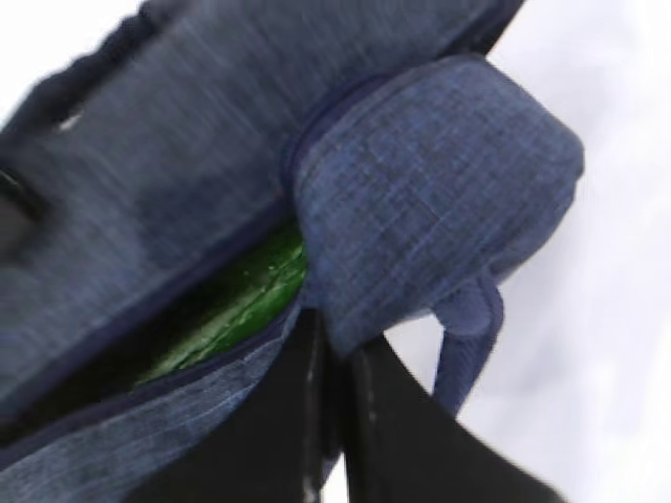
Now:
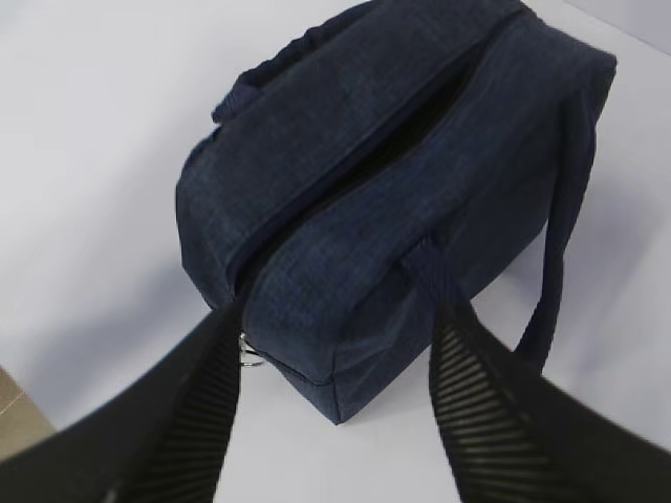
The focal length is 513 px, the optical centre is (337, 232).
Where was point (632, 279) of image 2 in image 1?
[562, 290]
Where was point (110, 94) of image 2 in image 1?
out of view
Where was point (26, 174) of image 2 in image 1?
out of view
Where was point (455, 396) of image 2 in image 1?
on the gripper
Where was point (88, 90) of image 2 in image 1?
out of view
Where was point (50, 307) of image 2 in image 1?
out of view
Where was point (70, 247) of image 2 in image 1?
out of view
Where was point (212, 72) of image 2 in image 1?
out of view
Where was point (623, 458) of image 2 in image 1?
on the gripper
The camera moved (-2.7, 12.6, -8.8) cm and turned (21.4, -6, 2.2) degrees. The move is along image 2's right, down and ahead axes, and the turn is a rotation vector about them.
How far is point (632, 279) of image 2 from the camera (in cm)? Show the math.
Match in image 1: (562, 290)
Lens distortion: small
Without the rotation = (562, 290) rotated by (-21.4, 6, -2.2) degrees = (670, 501)
Parallax in y = 501 − 279 = 222 px
Pixels from centre = 501 − 232 = 269 px
Depth = (focal length × move down − pixels from centre × move ahead) ÷ parallax = (513 × 12.6 − 269 × (-8.8)) ÷ 222 = (6463.8 − (-2367.2)) ÷ 222 = 8831 ÷ 222 = 39.8 cm
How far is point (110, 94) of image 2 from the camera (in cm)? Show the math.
Match in image 1: out of view, so can't triangulate
Depth by eye ≈ 48.1 cm
